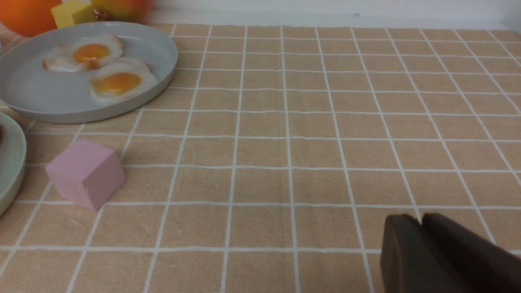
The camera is 22.8 cm above the table.
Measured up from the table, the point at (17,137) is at 1.6 cm.
